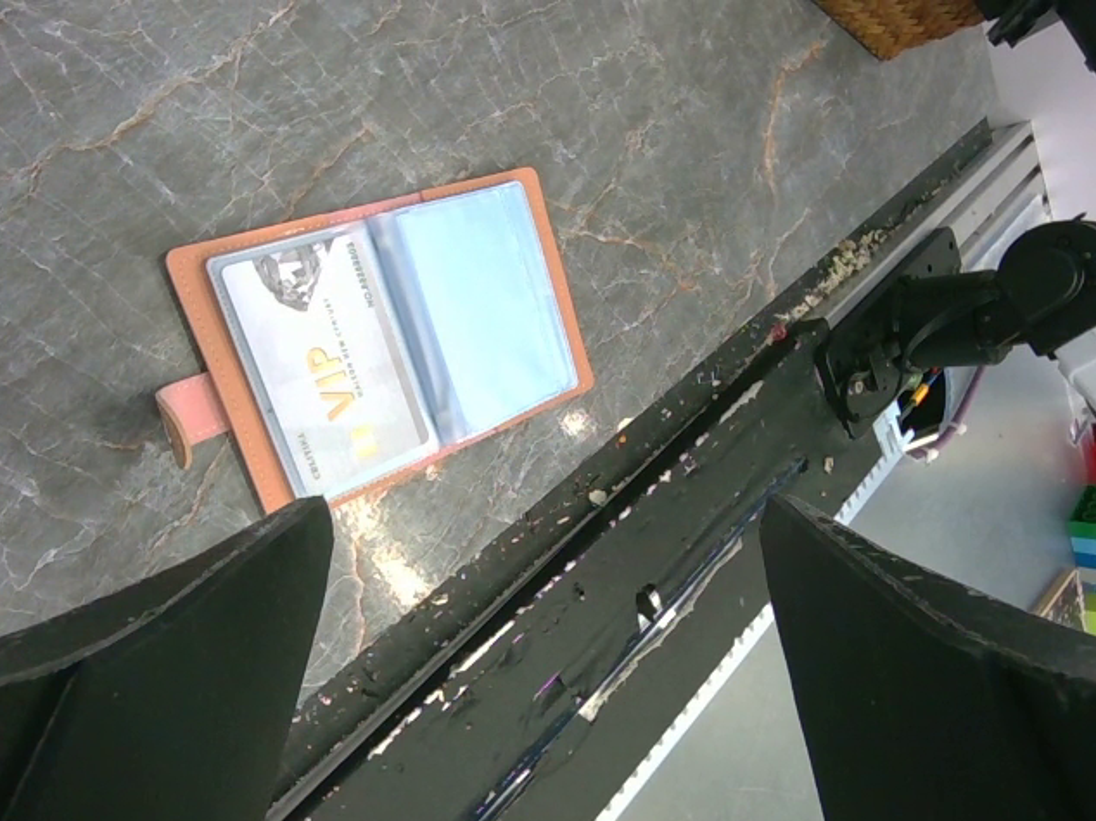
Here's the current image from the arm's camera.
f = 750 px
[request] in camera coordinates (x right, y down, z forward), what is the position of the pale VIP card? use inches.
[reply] (-3.5, -1.6, 10.6)
